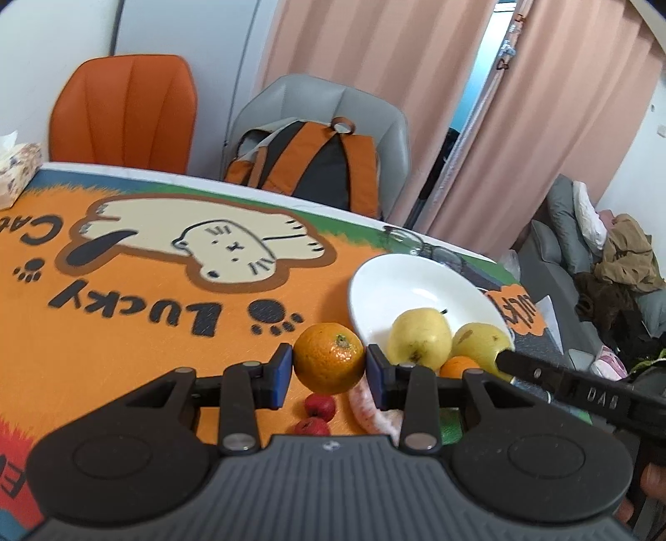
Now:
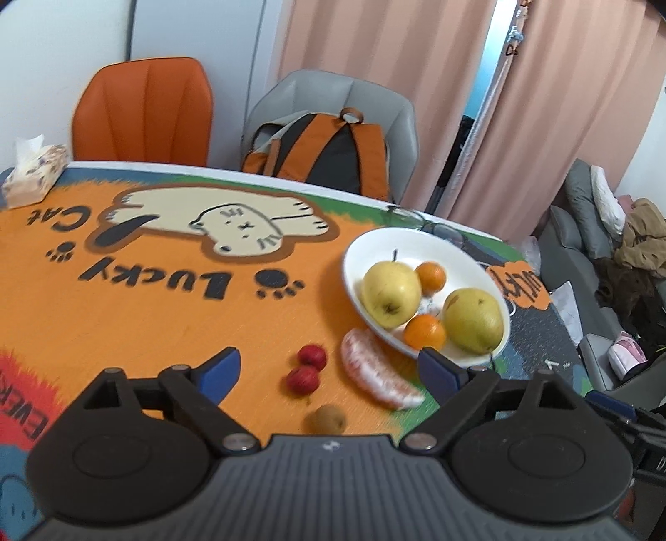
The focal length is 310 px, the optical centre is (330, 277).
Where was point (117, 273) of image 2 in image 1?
[91, 300]
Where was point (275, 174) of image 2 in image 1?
[260, 184]
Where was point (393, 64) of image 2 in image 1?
[383, 73]
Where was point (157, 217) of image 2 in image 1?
[135, 232]
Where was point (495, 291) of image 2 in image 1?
[501, 323]
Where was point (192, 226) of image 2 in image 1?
[174, 245]
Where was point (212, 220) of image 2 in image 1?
[197, 238]
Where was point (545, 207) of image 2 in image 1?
[526, 221]
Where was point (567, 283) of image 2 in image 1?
[547, 297]
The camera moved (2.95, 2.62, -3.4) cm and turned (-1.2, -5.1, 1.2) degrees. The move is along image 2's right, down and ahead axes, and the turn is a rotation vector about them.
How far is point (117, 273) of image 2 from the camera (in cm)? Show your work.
Match in image 1: (91, 300)
Lens distortion: too large to triangulate
Estimated depth: about 28.4 cm
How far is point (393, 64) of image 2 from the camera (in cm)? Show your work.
Match in image 1: (383, 73)
Lens distortion: too large to triangulate
Estimated depth: about 119.1 cm
